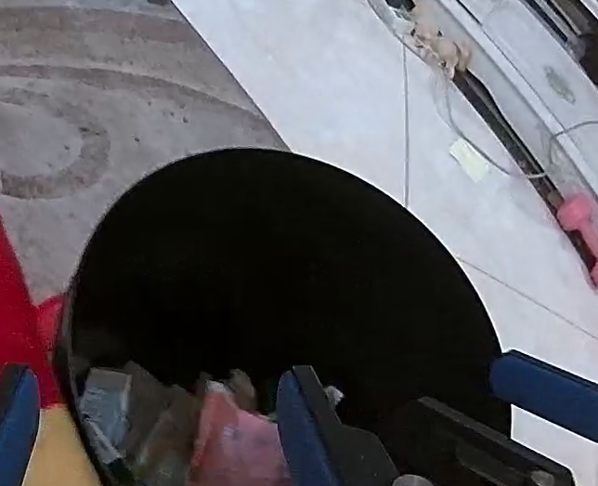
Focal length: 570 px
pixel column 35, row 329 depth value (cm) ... 16.6
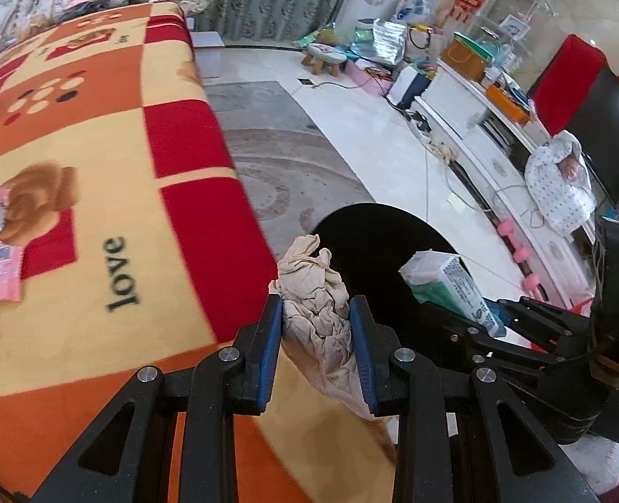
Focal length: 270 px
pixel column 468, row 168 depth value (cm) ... 130.1
